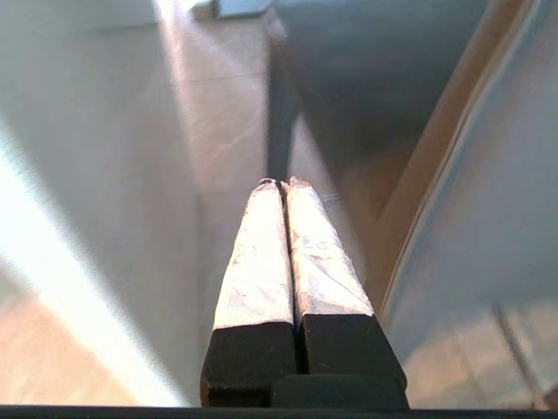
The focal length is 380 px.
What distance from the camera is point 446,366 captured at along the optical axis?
78.9cm

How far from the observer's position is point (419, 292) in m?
0.234

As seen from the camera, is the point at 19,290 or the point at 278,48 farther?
the point at 19,290

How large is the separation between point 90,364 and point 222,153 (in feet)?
2.387

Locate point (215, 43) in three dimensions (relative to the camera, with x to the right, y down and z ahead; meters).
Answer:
(-0.302, -0.786, 1.774)

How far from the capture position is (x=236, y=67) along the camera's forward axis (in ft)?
5.306

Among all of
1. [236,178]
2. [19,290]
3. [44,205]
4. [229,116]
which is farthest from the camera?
[229,116]

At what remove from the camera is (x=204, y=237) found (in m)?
0.997

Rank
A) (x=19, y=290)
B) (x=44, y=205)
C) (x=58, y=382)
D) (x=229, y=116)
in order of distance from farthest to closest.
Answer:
(x=229, y=116) → (x=19, y=290) → (x=58, y=382) → (x=44, y=205)

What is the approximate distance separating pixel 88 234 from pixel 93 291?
45 millimetres

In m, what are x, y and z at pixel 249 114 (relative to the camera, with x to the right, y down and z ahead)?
(-0.111, -0.345, 1.383)

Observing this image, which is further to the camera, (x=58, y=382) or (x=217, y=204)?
(x=217, y=204)

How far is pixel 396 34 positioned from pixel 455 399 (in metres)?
0.676

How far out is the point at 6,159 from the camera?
18.3 centimetres

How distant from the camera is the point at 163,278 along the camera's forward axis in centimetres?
51.1

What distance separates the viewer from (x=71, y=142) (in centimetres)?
25.3

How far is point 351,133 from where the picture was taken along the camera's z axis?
0.343 meters

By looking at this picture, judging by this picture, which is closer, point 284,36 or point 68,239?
point 68,239

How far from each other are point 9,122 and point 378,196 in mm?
241

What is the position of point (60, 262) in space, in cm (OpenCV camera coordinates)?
(-14.7, 3.5, 24.1)

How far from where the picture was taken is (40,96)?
0.707 ft

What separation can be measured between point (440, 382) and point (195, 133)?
1.014 metres

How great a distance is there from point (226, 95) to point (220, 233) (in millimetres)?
686
